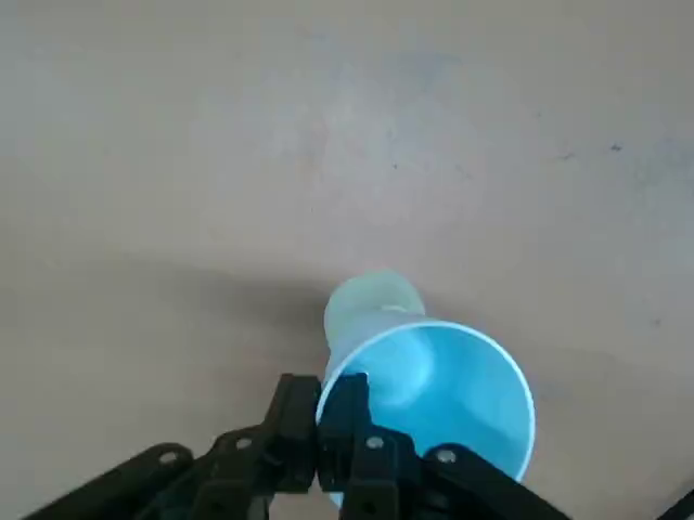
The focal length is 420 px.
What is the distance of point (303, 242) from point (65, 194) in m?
0.174

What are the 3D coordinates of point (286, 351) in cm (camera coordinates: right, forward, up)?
(-4.8, 31.4, -6.5)

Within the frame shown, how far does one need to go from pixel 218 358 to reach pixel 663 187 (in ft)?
1.158

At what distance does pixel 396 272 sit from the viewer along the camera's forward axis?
0.309 meters

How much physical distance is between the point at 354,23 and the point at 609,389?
333mm

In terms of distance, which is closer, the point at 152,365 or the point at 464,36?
the point at 464,36

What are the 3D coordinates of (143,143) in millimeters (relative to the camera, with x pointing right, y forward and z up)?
(-147, 296, 86)

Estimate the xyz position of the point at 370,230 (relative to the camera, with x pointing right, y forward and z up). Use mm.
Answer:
(14, 306, 25)

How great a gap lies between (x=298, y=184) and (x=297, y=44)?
0.097 meters

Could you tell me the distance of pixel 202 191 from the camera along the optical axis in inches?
11.84

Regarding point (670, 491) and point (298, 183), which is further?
point (670, 491)

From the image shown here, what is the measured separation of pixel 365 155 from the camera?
0.300 m

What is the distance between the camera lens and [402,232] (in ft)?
1.005

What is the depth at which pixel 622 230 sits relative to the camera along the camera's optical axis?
30.9 cm

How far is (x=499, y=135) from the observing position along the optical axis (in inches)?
11.82

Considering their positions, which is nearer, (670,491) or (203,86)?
(203,86)

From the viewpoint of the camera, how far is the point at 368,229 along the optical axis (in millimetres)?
306

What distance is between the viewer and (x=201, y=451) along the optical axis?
322mm

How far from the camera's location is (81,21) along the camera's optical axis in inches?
11.30

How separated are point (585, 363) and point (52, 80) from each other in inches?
17.32

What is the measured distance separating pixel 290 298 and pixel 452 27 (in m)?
0.225
